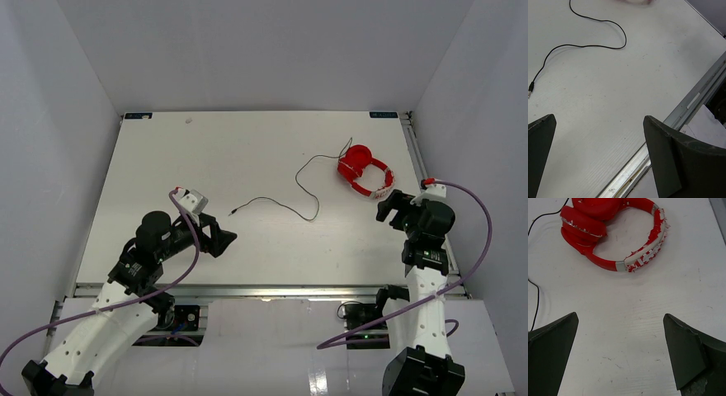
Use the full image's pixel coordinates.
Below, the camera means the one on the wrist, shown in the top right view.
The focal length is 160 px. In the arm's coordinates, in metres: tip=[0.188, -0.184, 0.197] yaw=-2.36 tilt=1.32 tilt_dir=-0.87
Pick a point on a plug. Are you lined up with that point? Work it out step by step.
Plug: at (529, 90)
Going straight down, the gripper lands at: (575, 147)
Gap right in the picture ≈ -0.099 m
Gap up in the picture ≈ 0.106 m
Picture right, in the arm's axes = (cos(yaw), sin(yaw)) = (cos(-2.36), sin(-2.36)) = (-0.710, -0.704)
Picture up, in the arm's axes = (-sin(yaw), cos(yaw)) = (0.704, -0.710)
Move = gap right * picture right + gap up * picture up = -0.099 * (-0.710, -0.704) + 0.106 * (0.704, -0.710) = (0.145, -0.006) m
Target = tip + move = (0.188, -0.184) + (0.145, -0.006) = (0.333, -0.190) m
Distance to move = sqrt(0.145^2 + (-0.006)^2) = 0.145 m
Lined up (within 0.02 m)? 0.145 >= 0.02, so no
